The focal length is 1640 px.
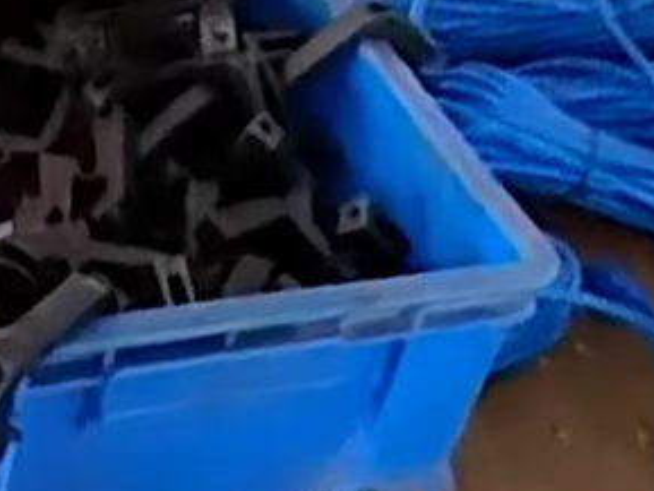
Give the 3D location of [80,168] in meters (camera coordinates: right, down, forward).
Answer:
(-0.111, -0.035, 0.734)

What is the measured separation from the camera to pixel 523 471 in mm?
861

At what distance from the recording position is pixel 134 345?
60.5 cm

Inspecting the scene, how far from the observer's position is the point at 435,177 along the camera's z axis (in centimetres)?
78.6

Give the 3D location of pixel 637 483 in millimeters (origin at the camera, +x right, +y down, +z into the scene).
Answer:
(160, 125, 896)

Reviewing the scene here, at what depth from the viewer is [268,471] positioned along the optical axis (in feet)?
2.340

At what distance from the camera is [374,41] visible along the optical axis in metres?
0.797

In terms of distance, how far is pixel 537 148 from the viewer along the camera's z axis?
3.286ft

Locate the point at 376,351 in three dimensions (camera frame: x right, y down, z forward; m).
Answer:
(0.019, 0.043, 0.673)

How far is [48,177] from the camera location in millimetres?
718

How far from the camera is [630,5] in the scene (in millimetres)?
1148

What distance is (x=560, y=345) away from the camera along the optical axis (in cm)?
94.1
